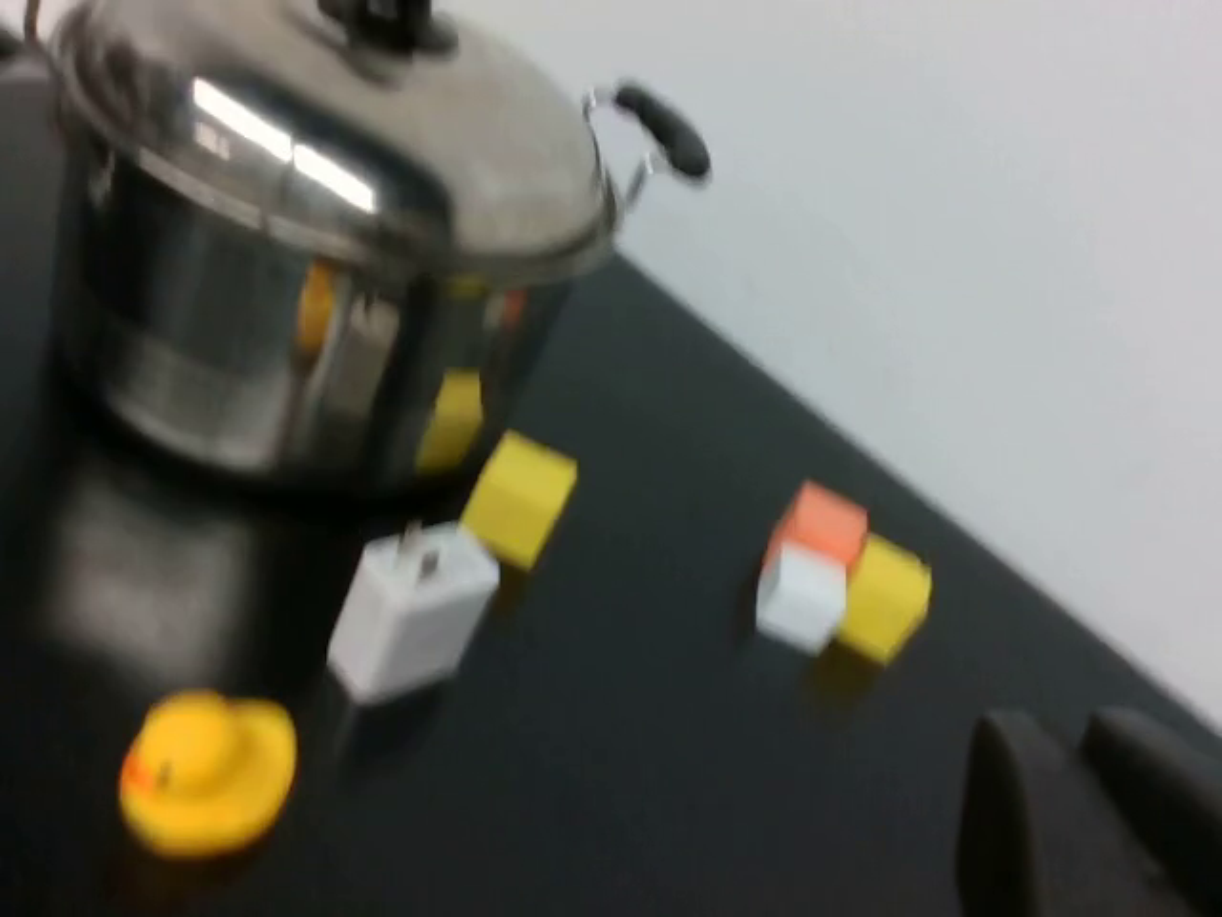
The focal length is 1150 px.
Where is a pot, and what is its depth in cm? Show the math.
Position in the image: (210, 363)
Edge pixels: (56, 253), (613, 253)
Span in pixels = 613 − 56 = 557 px
Real span ≈ 22.1 cm
Distance = focal length × real span / span in pixels = 1150 × 22.1 / 557 = 45.6 cm
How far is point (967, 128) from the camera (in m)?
0.634
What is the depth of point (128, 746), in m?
0.369
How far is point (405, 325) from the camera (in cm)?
43.1
